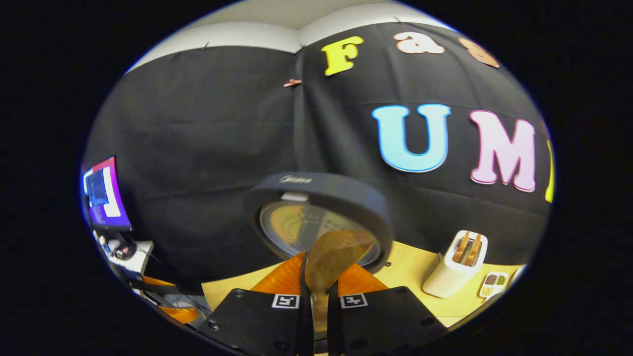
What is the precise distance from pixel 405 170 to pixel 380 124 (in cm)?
24.0

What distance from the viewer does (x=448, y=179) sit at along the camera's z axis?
0.46 metres

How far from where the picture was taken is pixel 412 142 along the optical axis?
21.03 inches

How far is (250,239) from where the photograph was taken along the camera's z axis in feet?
3.52

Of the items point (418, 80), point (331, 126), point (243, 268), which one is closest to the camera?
point (418, 80)

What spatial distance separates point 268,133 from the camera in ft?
2.99

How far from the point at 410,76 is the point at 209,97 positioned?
1.16 metres

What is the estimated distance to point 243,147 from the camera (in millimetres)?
897

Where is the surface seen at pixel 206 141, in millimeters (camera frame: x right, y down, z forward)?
(-695, -289, 782)

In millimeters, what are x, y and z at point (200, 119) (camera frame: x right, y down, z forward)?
(-736, -446, 718)

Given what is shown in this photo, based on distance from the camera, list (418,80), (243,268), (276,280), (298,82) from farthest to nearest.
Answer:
1. (243,268)
2. (298,82)
3. (418,80)
4. (276,280)

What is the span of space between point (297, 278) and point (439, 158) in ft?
2.15

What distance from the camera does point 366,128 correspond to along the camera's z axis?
620mm

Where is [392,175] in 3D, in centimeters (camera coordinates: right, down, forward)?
(31.5, -3.2, 61.6)

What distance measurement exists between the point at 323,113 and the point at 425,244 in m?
0.89

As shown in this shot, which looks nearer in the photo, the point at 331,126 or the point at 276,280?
the point at 276,280

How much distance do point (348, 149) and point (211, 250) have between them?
110.8 centimetres

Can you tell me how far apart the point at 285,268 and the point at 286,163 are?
902 mm

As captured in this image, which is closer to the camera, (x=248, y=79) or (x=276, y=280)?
(x=276, y=280)

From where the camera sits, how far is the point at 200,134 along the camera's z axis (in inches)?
29.13

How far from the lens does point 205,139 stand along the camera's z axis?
2.552ft

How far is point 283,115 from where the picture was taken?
36.38 inches
